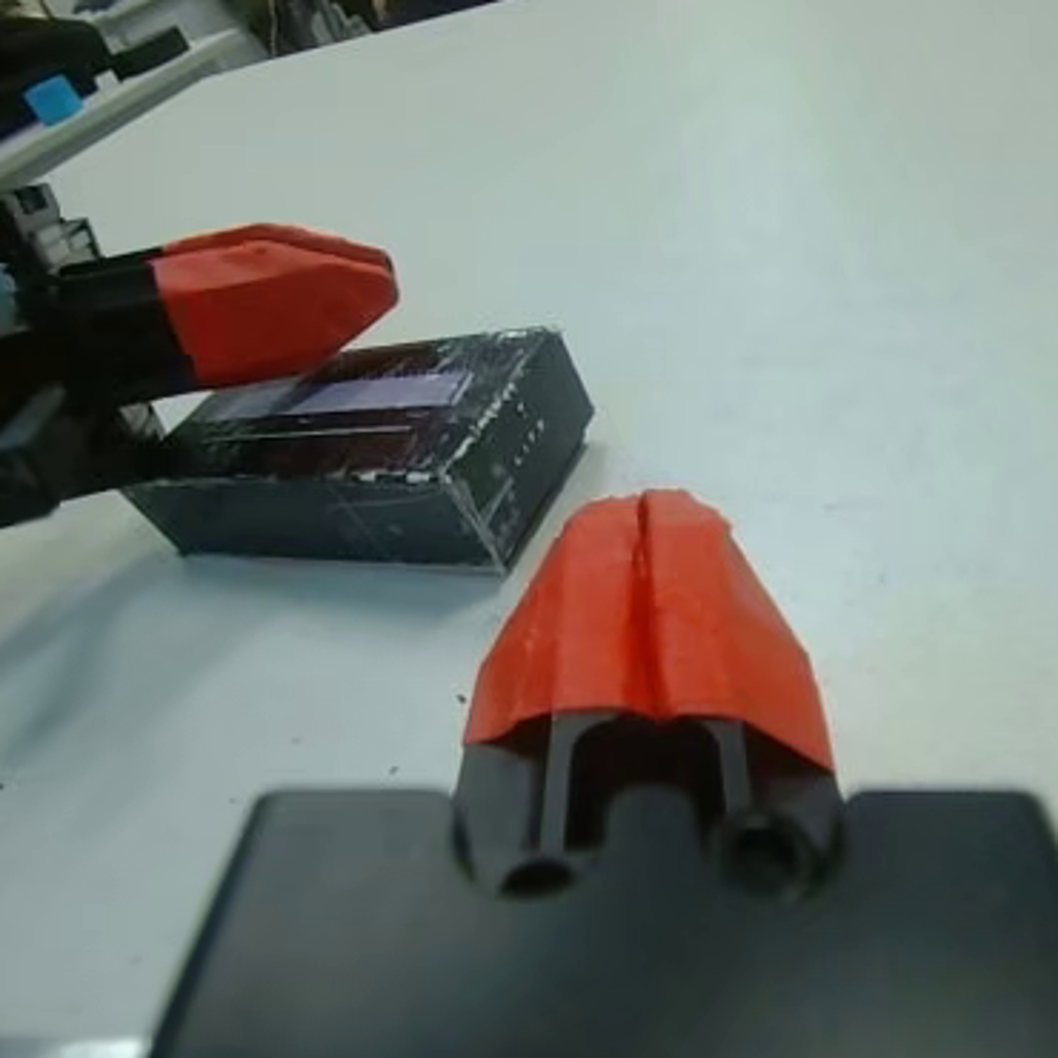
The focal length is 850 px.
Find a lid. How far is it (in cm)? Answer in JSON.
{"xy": [381, 436], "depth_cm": 18.9}
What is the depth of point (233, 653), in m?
0.195
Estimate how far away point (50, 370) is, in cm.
19.4
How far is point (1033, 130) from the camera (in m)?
0.257
